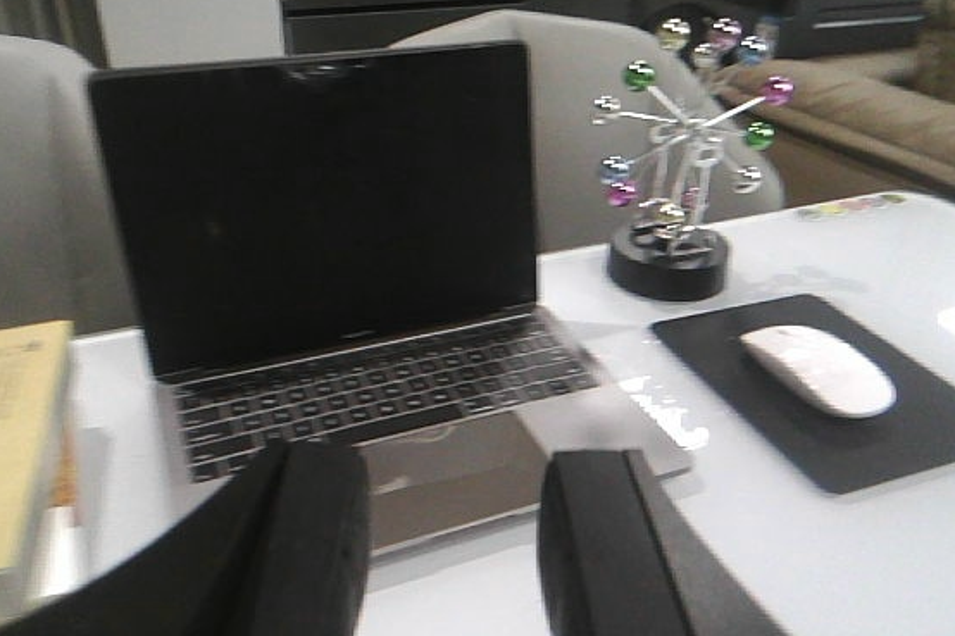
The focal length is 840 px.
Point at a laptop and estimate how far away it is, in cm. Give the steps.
Pixel: (326, 212)
Edge pixels: (340, 55), (444, 531)
Apparent size = √((444 - 340)² + (531 - 55)²) = 487 px
Real size ≈ 31.8 cm
Depth = focal length · real size / apparent size = 840 · 31.8 / 487 = 54.9 cm
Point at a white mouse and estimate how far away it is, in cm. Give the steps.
Pixel: (819, 367)
Edge pixels: (768, 328), (881, 413)
Apparent size = √((881 - 768)² + (413 - 328)²) = 141 px
Real size ≈ 10.1 cm
Depth = focal length · real size / apparent size = 840 · 10.1 / 141 = 60.2 cm
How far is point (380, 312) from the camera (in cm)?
63.8
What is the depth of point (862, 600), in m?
0.443
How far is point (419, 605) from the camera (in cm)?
43.6
